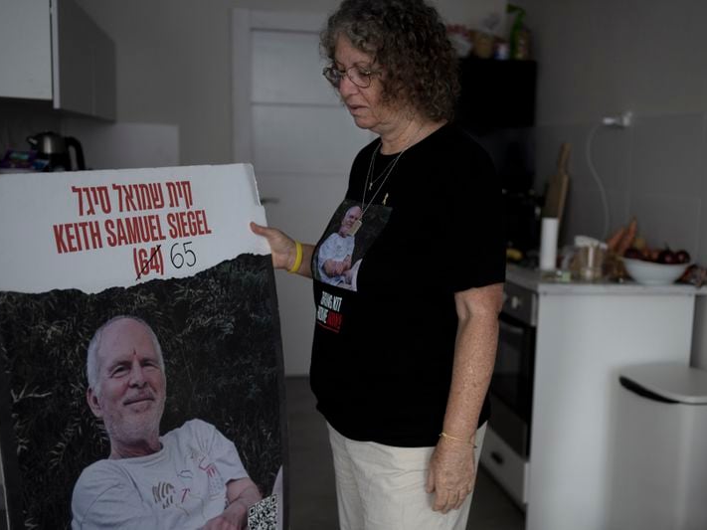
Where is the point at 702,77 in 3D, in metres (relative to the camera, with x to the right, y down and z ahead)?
(1.13, -0.61, 2.35)

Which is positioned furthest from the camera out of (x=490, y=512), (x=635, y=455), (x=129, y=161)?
(x=129, y=161)

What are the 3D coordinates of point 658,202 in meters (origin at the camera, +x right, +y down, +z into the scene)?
(1.08, -0.22, 2.57)

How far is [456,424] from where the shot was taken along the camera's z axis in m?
1.21

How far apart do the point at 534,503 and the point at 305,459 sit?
3.42 ft

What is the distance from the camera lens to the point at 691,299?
233 cm

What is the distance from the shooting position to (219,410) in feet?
3.87

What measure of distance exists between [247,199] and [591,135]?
86.7 inches

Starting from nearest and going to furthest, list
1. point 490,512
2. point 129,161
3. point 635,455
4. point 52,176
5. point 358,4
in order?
1. point 52,176
2. point 358,4
3. point 635,455
4. point 490,512
5. point 129,161

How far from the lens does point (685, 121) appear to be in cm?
242

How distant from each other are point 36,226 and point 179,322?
255 mm

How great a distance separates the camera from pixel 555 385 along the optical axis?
2323 mm

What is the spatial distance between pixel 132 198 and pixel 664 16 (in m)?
2.19

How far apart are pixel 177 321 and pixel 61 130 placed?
2.98m

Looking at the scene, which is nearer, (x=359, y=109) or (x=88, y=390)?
(x=88, y=390)

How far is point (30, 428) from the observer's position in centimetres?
101

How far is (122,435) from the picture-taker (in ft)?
3.56

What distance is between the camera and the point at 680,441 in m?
2.00

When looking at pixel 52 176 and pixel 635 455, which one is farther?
pixel 635 455

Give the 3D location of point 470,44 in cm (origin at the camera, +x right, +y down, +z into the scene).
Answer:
(61, -115, 381)

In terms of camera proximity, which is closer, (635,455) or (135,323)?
(135,323)

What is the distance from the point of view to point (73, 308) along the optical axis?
1.05 m

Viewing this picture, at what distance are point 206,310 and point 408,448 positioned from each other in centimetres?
41
